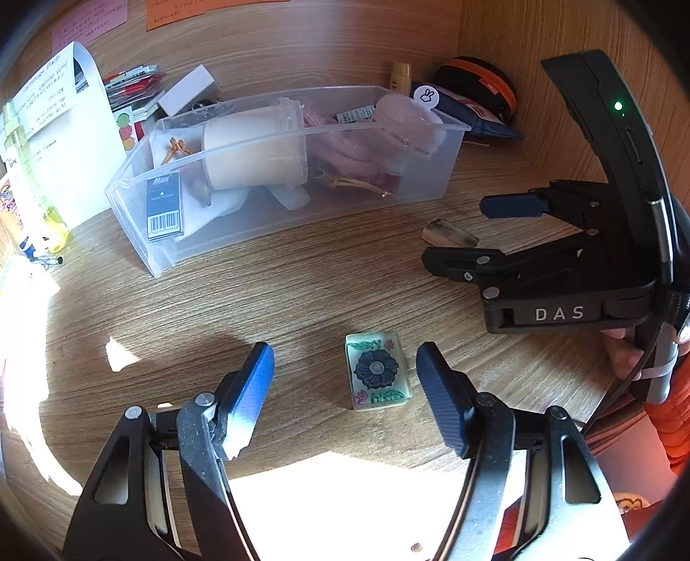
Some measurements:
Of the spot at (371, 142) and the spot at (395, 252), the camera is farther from the spot at (395, 252).
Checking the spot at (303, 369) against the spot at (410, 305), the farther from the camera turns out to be the spot at (410, 305).
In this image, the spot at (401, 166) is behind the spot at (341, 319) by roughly four centimetres.
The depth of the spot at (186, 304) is fourteen centimetres.
